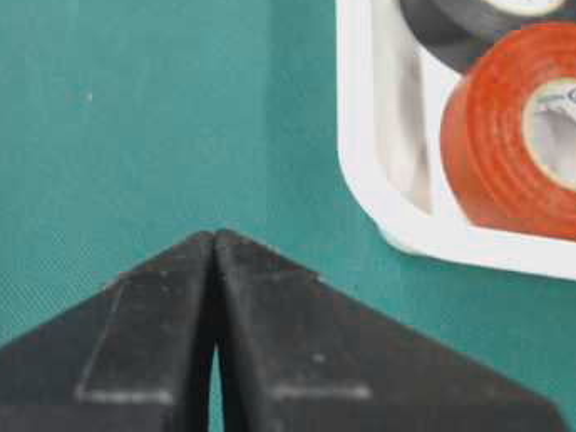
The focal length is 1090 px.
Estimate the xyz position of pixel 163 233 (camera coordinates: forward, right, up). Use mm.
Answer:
(317, -36, -5)

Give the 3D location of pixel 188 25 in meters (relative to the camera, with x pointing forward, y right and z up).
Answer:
(0.365, -0.033, 0.064)

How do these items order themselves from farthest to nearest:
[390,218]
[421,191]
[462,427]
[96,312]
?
[421,191] → [390,218] → [96,312] → [462,427]

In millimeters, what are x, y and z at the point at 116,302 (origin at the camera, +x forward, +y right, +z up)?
(118, -19, -9)

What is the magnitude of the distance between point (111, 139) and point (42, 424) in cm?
24.6

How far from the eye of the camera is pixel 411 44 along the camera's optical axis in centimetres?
38.2

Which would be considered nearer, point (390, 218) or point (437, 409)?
point (437, 409)

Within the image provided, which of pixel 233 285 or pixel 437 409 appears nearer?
pixel 437 409

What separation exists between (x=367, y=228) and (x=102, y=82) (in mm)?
95

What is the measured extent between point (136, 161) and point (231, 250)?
0.638 feet

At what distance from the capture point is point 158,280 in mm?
128

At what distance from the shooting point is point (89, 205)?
1.038ft

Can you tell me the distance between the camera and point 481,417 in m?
0.091

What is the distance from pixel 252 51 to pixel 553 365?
139 millimetres

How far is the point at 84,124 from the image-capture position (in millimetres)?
332

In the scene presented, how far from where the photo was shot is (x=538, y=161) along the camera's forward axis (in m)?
0.324

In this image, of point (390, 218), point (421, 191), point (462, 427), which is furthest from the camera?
point (421, 191)

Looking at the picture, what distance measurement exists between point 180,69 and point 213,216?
5.7 centimetres

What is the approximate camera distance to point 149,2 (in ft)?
1.203

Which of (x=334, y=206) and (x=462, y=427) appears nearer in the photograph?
(x=462, y=427)

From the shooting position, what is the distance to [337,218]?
33.5cm

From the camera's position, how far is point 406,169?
350 mm

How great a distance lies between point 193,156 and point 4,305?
0.078 metres
